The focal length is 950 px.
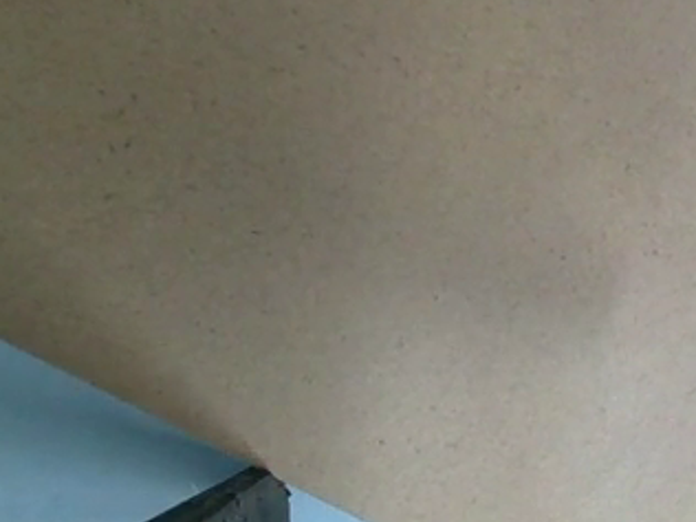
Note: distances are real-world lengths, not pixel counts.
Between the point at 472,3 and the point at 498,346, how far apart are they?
0.186ft

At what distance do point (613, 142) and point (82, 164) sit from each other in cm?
6.5

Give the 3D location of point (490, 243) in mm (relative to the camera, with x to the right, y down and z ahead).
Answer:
(20, -2, 132)

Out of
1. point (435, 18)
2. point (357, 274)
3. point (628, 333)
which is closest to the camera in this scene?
point (435, 18)

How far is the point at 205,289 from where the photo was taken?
0.409 ft

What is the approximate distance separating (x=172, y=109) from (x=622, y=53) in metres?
0.054

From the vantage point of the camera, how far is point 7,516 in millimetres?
143

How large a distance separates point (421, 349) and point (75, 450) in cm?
4.9

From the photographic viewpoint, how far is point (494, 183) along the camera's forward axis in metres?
0.126

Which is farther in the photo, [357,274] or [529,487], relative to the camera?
[529,487]

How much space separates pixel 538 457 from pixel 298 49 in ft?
0.300

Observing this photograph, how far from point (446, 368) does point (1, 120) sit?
0.070m

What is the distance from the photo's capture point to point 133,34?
10.3cm

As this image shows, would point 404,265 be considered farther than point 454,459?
No

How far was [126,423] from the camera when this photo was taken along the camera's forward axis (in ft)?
0.451

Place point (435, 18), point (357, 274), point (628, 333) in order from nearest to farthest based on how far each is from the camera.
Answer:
point (435, 18)
point (357, 274)
point (628, 333)

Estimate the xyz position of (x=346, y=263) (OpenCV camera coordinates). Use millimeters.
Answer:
(1, 0, 128)

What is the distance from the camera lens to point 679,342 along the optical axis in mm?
157

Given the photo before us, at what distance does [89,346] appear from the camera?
126 millimetres

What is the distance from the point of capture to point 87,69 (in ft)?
0.342

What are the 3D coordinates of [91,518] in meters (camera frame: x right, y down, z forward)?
(-0.037, 0.038, 0.148)

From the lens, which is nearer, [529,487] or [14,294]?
[14,294]

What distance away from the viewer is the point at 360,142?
117 mm
